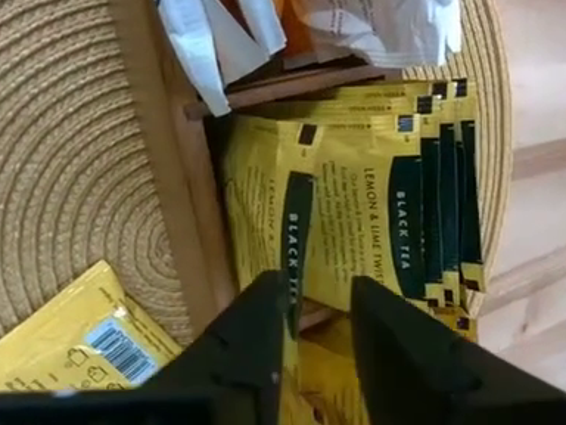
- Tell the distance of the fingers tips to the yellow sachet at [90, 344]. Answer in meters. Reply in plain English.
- Measured at the fingertips, my distance to the yellow sachet at [90, 344] is 0.106 meters.
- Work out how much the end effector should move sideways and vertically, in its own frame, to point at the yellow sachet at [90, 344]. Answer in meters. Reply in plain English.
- The in-plane displacement from the gripper axis to the yellow sachet at [90, 344] amounts to 0.079 meters to the left and 0.050 meters down.
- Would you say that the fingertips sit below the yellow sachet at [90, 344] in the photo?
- No.
